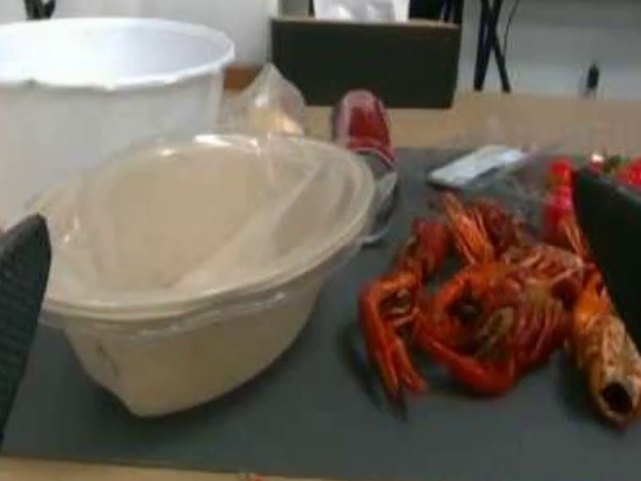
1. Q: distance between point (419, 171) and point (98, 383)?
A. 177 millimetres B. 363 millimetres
B
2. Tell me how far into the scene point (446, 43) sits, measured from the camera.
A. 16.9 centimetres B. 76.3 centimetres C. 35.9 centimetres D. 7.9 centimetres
B
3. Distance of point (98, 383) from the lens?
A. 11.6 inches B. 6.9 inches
A
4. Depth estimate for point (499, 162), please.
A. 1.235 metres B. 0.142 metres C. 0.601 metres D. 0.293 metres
C
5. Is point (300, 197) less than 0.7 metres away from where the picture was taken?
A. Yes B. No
A
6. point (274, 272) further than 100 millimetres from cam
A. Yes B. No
A
